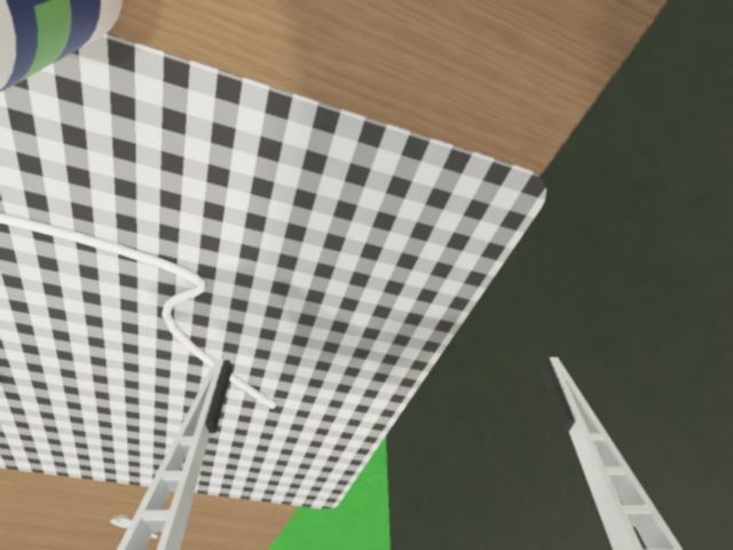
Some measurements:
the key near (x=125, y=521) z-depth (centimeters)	38
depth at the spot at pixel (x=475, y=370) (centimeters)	81
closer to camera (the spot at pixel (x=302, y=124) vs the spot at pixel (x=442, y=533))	spot at pixel (x=302, y=124)
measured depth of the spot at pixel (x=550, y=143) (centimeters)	16
